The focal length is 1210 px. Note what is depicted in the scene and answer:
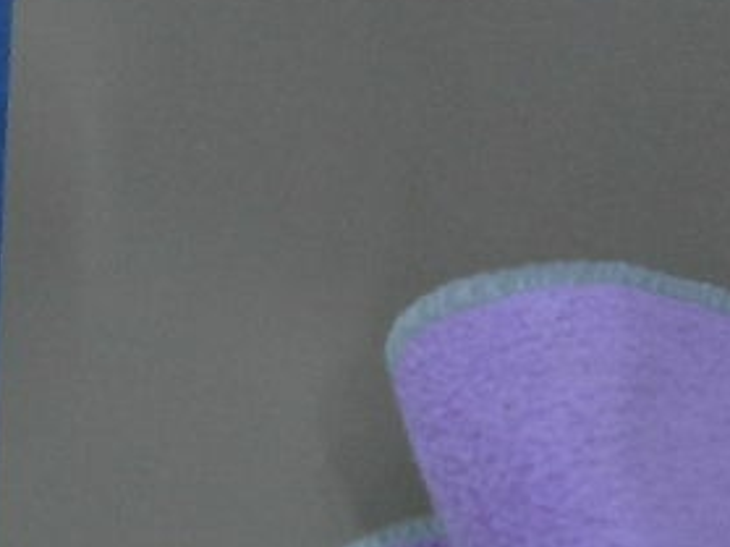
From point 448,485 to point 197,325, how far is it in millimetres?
130

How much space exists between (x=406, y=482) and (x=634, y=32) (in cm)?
11.9

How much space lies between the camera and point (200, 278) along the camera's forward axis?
303mm

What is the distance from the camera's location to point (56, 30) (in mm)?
309

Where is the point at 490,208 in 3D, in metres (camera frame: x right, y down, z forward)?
(0.029, -0.015, 0.283)

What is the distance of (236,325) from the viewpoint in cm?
30.2

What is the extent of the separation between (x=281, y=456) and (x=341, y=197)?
0.064 m

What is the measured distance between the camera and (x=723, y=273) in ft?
0.880

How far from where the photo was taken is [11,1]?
1.022 feet

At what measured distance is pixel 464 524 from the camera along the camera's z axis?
0.183 metres

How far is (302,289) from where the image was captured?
0.297 m

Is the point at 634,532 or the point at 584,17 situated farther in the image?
the point at 584,17

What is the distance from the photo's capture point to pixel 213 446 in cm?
30.5

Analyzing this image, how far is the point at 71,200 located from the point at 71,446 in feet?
0.200

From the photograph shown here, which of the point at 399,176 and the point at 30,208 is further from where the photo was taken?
the point at 30,208

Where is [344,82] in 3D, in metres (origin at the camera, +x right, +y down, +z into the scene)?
(-0.005, -0.046, 0.290)

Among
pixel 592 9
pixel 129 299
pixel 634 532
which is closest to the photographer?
pixel 634 532

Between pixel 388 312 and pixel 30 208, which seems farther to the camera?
pixel 30 208

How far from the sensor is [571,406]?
0.184 meters

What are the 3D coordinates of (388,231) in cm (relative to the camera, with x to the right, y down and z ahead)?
(0.6, -1.0, 29.0)

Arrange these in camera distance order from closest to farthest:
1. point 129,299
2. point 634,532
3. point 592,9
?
point 634,532
point 592,9
point 129,299

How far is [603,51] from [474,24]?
0.101 ft

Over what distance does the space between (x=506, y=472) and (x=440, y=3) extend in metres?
0.138
